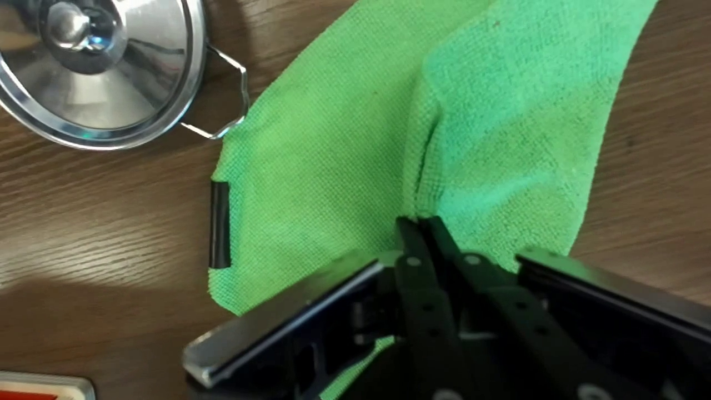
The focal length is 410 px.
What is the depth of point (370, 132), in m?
0.203
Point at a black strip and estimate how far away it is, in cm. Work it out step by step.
Position in the image: (220, 261)
Endpoints: (219, 182), (219, 268)
Apparent size = 268 - 182 = 86 px
True size ≈ 4.7 cm
Distance = focal length * true size / apparent size = 410 * 4.7 / 86 = 22.4 cm
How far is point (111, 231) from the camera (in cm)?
23.8
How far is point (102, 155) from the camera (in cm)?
22.6
